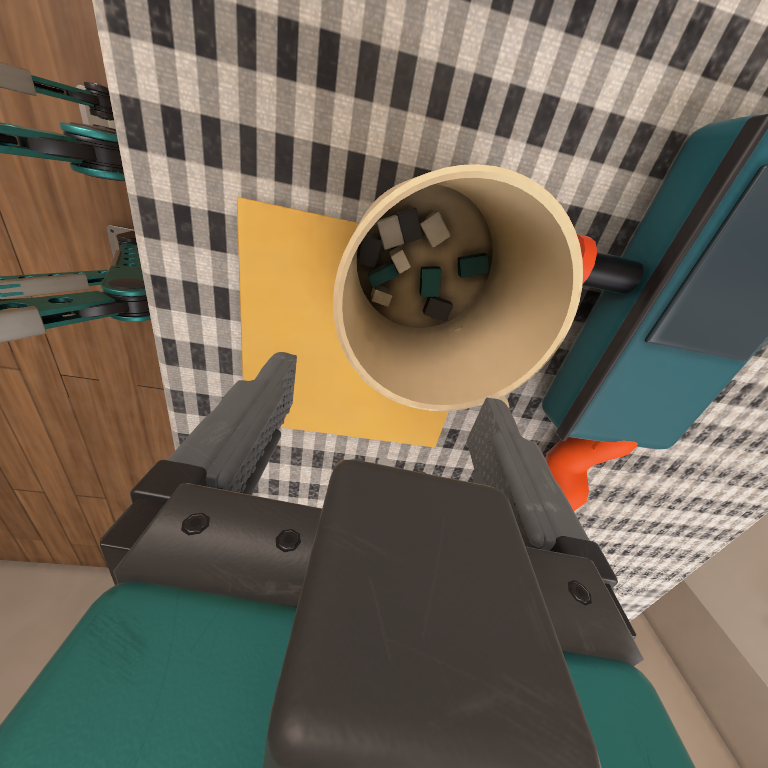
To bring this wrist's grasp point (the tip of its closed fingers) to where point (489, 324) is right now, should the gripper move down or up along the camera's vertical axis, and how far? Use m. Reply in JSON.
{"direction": "up", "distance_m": 0.047}

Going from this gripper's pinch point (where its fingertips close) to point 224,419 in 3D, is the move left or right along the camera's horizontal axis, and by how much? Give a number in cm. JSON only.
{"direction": "left", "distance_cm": 5.1}

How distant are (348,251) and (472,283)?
14.0 cm

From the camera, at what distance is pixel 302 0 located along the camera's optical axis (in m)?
0.168

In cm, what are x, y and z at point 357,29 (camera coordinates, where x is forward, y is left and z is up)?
(17.4, 1.4, 19.1)

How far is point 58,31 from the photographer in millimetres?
666

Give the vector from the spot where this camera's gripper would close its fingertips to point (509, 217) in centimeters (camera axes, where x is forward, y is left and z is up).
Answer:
(1.5, -6.6, 9.8)

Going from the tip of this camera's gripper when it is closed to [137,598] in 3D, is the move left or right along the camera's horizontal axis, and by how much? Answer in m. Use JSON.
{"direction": "left", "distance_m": 0.039}

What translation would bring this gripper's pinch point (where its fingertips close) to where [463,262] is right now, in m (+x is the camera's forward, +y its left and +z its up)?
(0.067, -0.054, 0.093)

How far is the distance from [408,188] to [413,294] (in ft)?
0.418

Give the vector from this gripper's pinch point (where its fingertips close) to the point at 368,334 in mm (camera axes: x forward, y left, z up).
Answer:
(40, 11, 38)

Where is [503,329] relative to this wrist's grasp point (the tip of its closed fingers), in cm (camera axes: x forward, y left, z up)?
(4.0, -7.2, 4.1)

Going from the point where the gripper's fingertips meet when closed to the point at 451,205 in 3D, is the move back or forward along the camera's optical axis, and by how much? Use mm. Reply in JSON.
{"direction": "forward", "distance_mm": 56}

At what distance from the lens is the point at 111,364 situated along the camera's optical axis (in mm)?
1067

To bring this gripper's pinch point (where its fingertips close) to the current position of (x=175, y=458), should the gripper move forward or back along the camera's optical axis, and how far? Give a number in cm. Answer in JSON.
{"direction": "back", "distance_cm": 7.3}

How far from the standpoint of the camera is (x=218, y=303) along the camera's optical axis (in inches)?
9.83

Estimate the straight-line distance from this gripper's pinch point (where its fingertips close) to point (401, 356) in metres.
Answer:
0.058

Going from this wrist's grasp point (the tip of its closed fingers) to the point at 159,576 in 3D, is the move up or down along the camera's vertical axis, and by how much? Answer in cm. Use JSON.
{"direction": "down", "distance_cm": 2.4}

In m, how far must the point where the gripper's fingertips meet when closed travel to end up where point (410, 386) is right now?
0.027

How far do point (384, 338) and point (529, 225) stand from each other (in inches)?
4.10
